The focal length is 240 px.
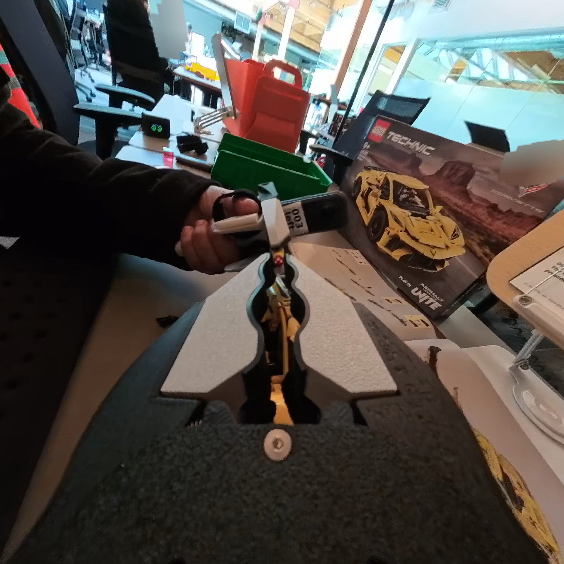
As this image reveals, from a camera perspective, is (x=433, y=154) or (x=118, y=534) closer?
(x=118, y=534)

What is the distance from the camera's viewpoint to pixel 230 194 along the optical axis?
0.21 metres

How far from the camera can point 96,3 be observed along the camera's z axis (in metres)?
3.53

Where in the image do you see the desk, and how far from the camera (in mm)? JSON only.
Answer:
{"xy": [171, 293], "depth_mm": 308}

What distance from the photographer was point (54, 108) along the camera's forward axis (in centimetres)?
80.0

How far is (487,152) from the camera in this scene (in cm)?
37.3

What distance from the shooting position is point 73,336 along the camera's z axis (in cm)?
21.7

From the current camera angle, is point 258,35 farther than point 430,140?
Yes

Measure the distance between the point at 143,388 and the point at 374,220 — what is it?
0.56 meters

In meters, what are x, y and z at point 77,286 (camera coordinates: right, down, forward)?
(-0.217, 0.005, 0.251)

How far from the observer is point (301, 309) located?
100 mm

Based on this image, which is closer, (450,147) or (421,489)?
(421,489)

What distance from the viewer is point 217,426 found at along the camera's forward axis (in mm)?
53

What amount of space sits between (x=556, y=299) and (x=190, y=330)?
0.41 metres

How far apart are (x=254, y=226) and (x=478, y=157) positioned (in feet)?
1.39

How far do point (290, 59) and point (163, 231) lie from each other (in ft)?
21.71

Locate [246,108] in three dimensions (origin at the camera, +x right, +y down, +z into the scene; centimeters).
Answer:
(-14.3, -69.9, 95.4)

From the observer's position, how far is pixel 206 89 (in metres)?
2.41
